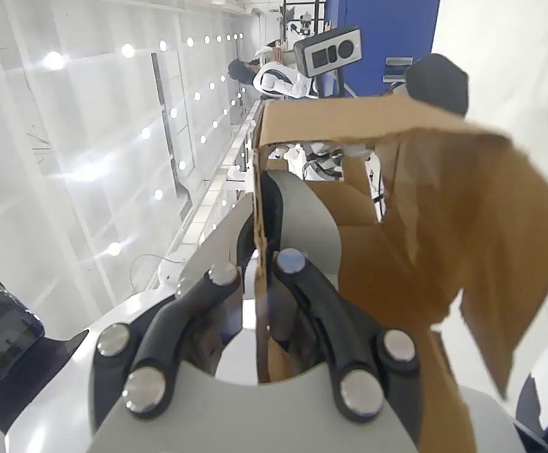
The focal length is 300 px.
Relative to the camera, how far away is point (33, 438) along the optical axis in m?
0.303

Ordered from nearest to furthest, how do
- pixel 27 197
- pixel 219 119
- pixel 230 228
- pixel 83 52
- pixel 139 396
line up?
pixel 139 396 → pixel 230 228 → pixel 27 197 → pixel 83 52 → pixel 219 119

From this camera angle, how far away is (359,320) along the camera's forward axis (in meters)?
0.081

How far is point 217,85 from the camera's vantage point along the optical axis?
23.396 feet

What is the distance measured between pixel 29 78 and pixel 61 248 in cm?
224.6

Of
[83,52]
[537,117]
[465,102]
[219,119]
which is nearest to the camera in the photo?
[465,102]

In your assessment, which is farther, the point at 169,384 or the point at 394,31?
the point at 394,31

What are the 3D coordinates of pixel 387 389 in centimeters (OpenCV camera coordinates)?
(2.4, 3.4, 6.7)

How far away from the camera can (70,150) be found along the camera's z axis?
3847 mm

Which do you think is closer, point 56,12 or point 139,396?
point 139,396

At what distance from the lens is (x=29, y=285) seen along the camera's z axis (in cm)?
340.8

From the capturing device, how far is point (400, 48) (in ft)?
3.779

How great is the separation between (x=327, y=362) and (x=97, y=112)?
5295 millimetres

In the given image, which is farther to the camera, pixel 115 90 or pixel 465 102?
pixel 115 90

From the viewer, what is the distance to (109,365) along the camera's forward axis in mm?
69

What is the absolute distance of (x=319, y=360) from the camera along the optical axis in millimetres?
76

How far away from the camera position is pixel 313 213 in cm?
11.0

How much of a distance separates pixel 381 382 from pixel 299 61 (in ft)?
1.006

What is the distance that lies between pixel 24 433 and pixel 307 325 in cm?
42.3

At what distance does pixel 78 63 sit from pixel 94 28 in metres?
0.743

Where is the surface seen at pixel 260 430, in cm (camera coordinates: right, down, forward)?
(-0.2, 3.7, 5.6)

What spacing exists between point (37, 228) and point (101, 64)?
274.4cm

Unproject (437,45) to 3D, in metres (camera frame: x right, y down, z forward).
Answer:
(0.353, -0.382, 0.609)
